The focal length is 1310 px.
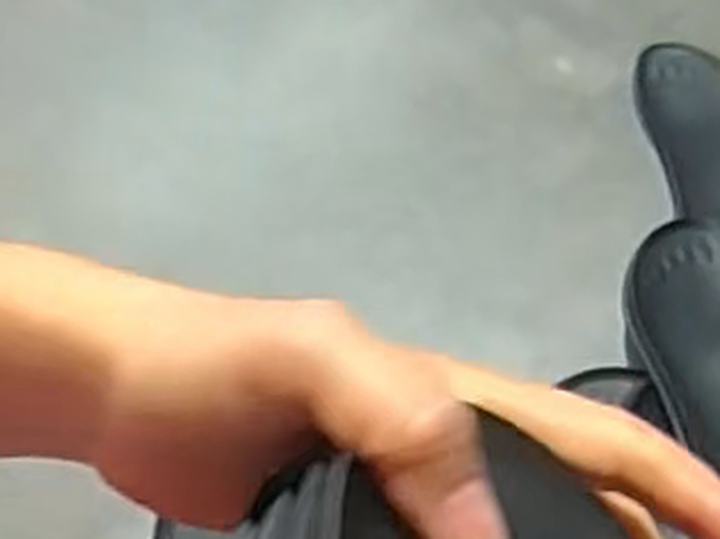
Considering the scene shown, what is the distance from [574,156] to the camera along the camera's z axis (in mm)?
1050

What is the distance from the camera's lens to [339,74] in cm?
112.9

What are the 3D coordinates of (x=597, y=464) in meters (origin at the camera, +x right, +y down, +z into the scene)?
(0.052, 0.042, 0.283)

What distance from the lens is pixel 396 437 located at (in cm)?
24.8

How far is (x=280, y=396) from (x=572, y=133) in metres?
0.827

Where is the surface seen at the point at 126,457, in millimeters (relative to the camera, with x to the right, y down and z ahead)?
(-53, 43, 307)

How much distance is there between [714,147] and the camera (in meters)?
1.013

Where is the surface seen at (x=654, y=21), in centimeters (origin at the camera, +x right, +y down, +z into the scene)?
(25.2, -21.2, 109.4)

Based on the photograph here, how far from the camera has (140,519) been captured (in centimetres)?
88.4

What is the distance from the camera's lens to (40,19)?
1165 millimetres

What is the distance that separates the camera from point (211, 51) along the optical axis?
115.1 cm

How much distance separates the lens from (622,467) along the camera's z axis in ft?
0.921

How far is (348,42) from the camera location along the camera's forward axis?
1.140 metres
